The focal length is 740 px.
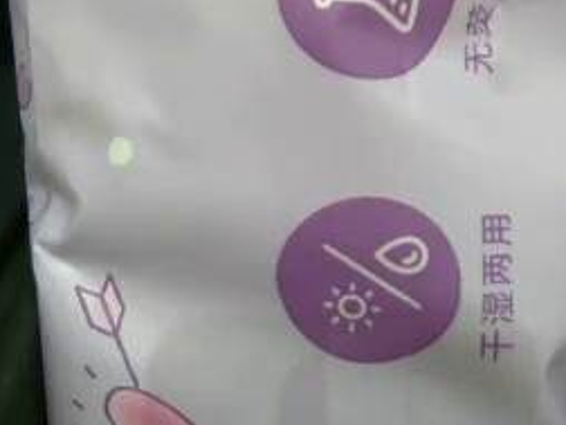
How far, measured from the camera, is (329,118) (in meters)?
0.081

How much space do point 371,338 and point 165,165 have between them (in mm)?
31

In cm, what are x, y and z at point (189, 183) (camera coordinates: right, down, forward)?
(-1.1, -0.3, 8.3)

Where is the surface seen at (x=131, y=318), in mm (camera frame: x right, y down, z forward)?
(-18, 12, 86)

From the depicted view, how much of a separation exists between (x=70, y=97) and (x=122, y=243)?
0.018m

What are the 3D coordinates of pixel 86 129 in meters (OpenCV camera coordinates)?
(-0.022, -0.009, 0.083)

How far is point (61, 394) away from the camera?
88 millimetres

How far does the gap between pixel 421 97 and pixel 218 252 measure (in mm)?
29

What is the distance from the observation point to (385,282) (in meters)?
0.085

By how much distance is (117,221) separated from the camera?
0.084m

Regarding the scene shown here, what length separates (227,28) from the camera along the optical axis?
0.080 m

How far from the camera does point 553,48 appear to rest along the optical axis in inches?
3.32

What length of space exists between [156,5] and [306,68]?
1.8 cm

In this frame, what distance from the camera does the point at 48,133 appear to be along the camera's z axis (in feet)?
0.276

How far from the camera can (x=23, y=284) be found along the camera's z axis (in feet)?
0.302

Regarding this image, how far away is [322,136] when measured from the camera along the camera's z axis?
8.2 centimetres
